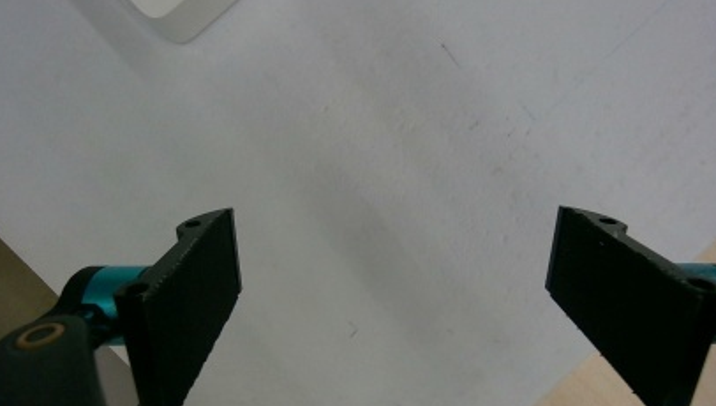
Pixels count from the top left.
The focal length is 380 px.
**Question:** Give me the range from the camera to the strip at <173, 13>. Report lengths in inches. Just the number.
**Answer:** 6.6

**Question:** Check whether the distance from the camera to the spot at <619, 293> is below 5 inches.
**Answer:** yes

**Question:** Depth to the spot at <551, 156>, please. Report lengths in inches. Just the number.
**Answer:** 8.3

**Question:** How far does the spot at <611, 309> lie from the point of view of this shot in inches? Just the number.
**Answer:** 3.2

